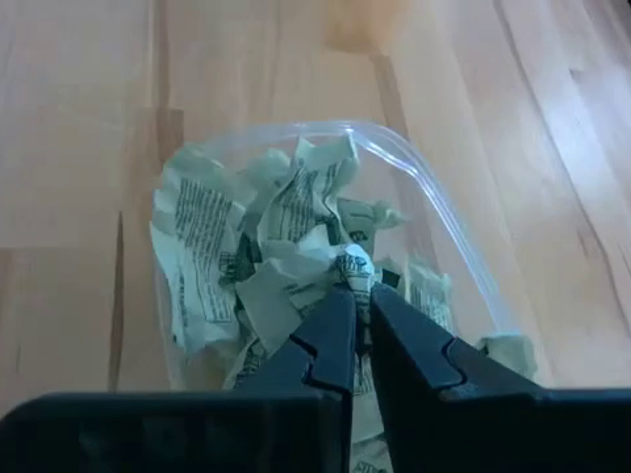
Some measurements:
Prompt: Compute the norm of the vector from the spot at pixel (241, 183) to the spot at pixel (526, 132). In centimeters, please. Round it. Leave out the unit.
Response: 19

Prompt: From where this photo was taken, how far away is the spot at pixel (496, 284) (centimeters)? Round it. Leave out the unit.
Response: 19

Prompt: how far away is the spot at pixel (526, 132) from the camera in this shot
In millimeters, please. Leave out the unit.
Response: 238

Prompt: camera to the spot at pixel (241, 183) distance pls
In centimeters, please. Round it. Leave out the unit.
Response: 12

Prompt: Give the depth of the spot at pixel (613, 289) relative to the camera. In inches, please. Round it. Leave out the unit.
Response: 8

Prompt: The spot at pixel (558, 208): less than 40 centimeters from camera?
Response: yes

